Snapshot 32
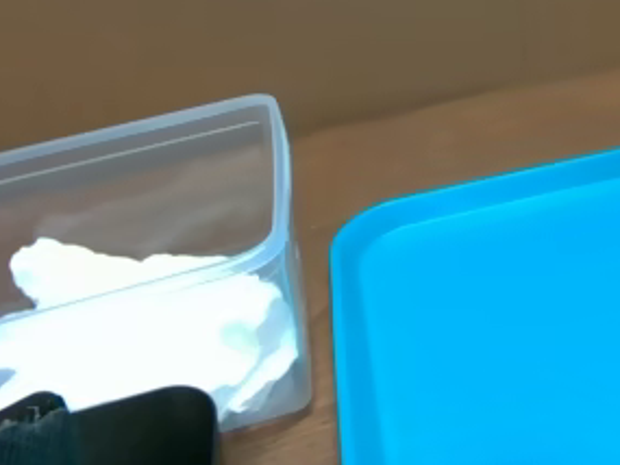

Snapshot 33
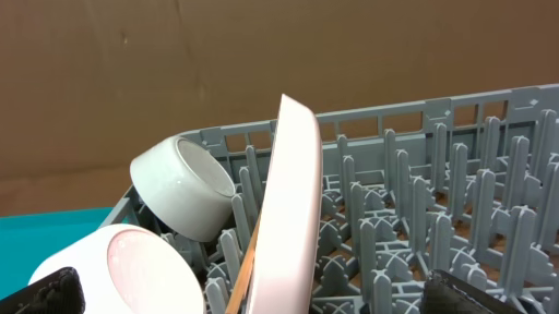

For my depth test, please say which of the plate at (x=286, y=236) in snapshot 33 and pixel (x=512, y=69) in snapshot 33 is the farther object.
pixel (x=512, y=69) in snapshot 33

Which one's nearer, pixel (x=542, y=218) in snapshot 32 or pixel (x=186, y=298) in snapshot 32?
pixel (x=186, y=298) in snapshot 32

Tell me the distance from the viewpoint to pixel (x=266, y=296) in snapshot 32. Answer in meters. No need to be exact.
0.30m

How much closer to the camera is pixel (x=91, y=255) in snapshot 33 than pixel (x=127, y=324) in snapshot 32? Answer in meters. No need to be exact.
0.09m

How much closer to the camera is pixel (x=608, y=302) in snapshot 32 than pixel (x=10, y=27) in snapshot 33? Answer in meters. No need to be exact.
0.21m

